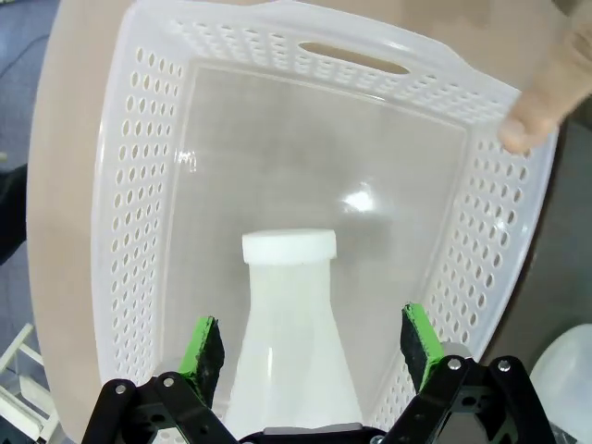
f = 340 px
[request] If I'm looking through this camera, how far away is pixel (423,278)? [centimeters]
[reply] Approximately 22.5 centimeters
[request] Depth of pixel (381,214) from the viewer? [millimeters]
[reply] Approximately 214 millimeters
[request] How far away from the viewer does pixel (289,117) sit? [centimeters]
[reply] Approximately 20.0 centimeters
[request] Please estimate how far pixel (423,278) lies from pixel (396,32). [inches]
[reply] Approximately 6.5 inches
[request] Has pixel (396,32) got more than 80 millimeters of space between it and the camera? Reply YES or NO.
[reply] YES
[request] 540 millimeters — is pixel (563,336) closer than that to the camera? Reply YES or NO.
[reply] YES
